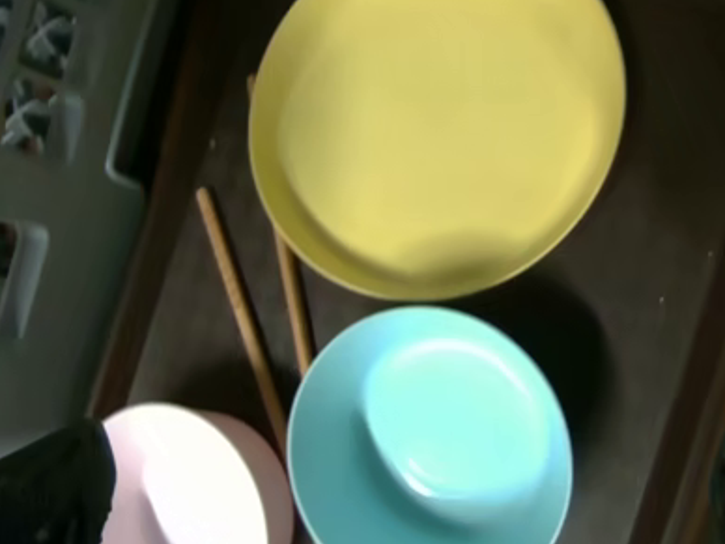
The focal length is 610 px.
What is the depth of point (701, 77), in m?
0.271
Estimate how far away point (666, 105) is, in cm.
27.5
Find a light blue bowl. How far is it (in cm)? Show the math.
Position in the image: (428, 427)
Endpoints: (288, 449), (570, 449)
Apparent size = 570 − 288 = 282 px
Actual size ≈ 11.9 cm
Depth = focal length × actual size / apparent size = 610 × 11.9 / 282 = 25.7 cm
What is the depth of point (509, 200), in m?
0.288
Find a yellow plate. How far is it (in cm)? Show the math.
Position in the image: (440, 96)
Endpoints: (251, 111), (623, 111)
Apparent size = 623 − 251 = 372 px
Actual size ≈ 18.6 cm
Depth = focal length × actual size / apparent size = 610 × 18.6 / 372 = 30.5 cm
